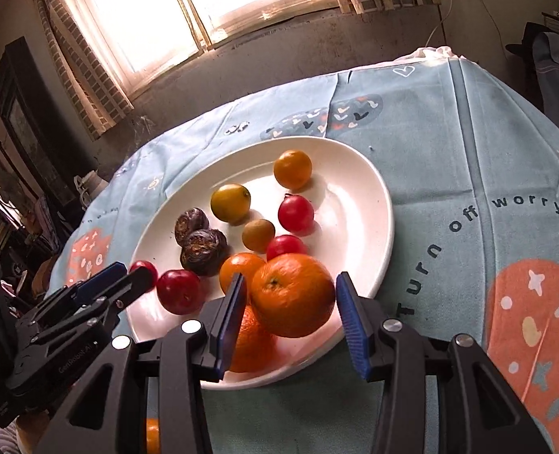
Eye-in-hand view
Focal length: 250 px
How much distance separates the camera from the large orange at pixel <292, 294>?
10.5 cm
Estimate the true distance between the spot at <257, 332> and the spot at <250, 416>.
6.9 cm
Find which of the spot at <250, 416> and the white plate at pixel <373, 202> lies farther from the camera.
The white plate at pixel <373, 202>
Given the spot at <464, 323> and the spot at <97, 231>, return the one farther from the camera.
The spot at <97, 231>
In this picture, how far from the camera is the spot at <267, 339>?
13.0 cm
